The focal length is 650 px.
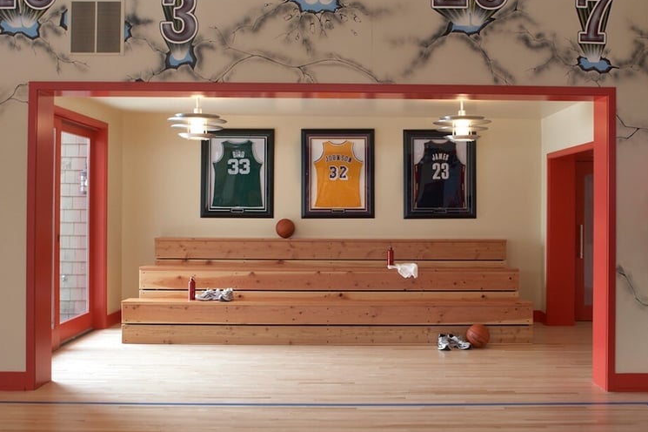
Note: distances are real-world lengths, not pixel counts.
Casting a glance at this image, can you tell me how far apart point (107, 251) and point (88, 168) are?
3.28 feet

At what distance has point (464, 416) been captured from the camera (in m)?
4.36

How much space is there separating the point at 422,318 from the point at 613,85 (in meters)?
3.11

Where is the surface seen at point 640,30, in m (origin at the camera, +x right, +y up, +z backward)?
(2.43, 1.42, -4.89)

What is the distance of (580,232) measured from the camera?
26.2 ft

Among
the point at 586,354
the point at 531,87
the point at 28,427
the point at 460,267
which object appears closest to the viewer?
the point at 28,427

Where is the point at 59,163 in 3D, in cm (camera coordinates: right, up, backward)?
(-273, 55, -673)

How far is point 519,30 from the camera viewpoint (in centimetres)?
489

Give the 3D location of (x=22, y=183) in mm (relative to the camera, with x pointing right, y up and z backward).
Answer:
(-2292, 251, -4957)

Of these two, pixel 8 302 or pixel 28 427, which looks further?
pixel 8 302

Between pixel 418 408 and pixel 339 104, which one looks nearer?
pixel 418 408

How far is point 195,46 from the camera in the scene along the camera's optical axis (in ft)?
16.0

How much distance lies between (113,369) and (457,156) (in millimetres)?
4791

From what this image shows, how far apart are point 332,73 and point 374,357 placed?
9.09 feet

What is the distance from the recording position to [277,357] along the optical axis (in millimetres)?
6195

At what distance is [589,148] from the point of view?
6.82m

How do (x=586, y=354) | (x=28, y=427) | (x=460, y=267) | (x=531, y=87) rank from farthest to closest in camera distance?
(x=460, y=267), (x=586, y=354), (x=531, y=87), (x=28, y=427)

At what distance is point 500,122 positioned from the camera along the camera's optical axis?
26.8 feet

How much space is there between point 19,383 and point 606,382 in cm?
444

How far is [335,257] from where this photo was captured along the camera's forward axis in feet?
25.9

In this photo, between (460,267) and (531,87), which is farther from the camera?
(460,267)

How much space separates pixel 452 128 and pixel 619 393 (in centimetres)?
282

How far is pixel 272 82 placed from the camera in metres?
4.89
